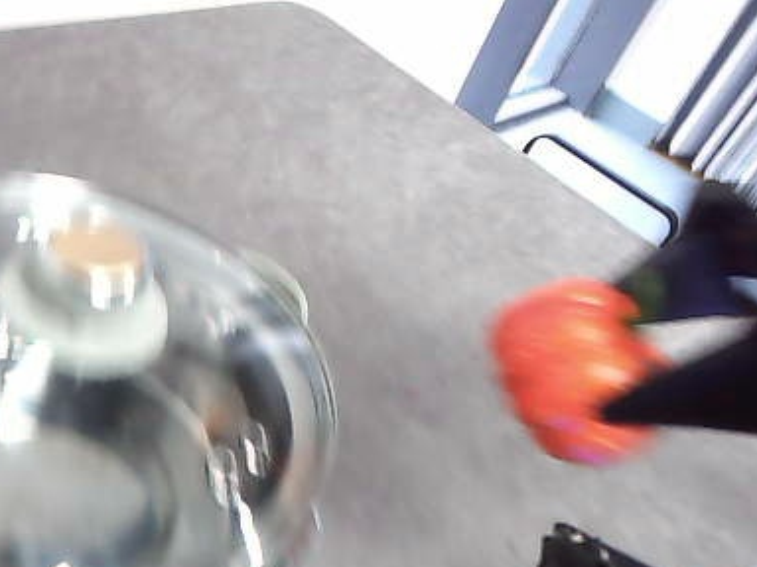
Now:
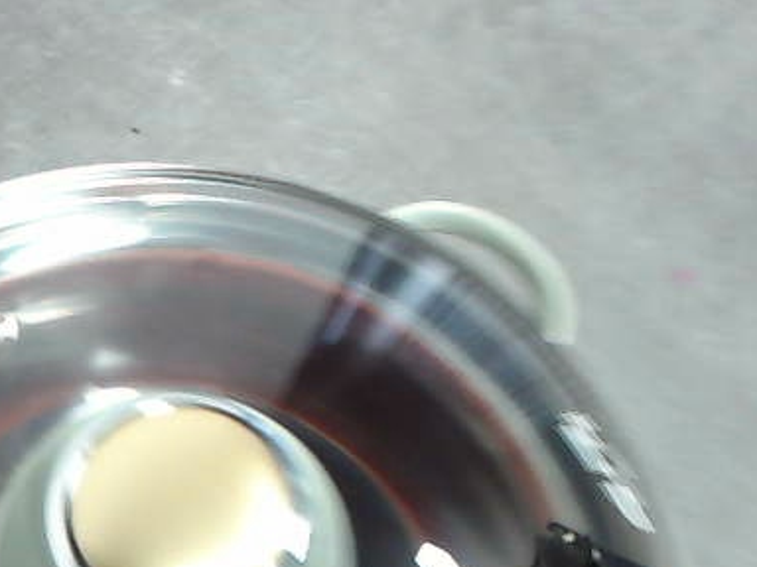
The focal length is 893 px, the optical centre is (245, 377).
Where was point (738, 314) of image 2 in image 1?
[445, 418]
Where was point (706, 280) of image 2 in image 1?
[428, 397]
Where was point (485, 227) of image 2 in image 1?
[271, 271]
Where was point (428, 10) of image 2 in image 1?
[272, 224]
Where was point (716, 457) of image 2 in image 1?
[420, 491]
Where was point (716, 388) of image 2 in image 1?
[425, 454]
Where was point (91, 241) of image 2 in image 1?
[51, 219]
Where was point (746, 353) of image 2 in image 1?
[447, 440]
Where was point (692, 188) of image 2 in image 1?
[426, 348]
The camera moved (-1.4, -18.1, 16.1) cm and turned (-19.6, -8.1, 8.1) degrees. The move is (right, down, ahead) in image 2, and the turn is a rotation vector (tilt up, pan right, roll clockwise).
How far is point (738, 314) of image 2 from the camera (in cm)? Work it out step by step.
Match in image 1: (445, 418)
Lens distortion: small
With the camera's turn undone = (445, 418) rotated by (19.6, 8.1, -8.1) degrees = (579, 58)
Parallax in y = 58 - 314 = -256 px
Pixels from centre = 58 - 377 = -319 px
Depth = (focal length * move down - pixels from centre * move ahead) / parallax = (893 * (-18.1) - (-319) * 16.1) / (-256) = (-16163.3 - (-5135.9)) / (-256) = -11027.4 / (-256) = 43.1 cm
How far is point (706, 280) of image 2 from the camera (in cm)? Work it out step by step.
Match in image 1: (428, 397)
Lens distortion: small
With the camera's turn undone = (428, 397) rotated by (19.6, 8.1, -8.1) degrees = (559, 37)
Parallax in y = 37 - 280 = -243 px
Pixels from centre = 37 - 377 = -340 px
Depth = (focal length * move down - pixels from centre * move ahead) / parallax = (893 * (-18.1) - (-340) * 16.1) / (-243) = (-16163.3 - (-5474)) / (-243) = -10689.3 / (-243) = 44.0 cm
